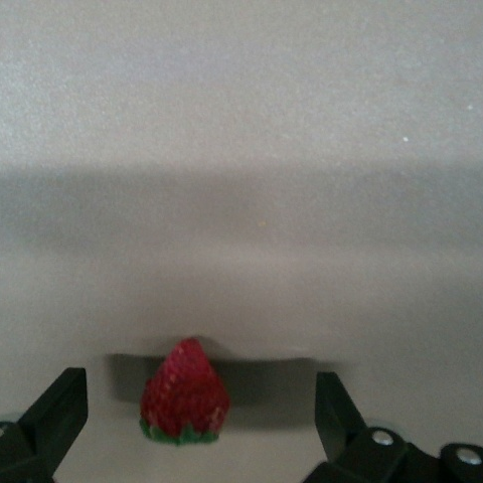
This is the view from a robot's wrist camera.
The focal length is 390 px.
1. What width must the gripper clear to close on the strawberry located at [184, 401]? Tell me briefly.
The span of the strawberry located at [184, 401] from edge to edge is 32 mm.
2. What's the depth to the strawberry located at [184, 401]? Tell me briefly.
In camera coordinates, the strawberry located at [184, 401] has a depth of 138 mm.
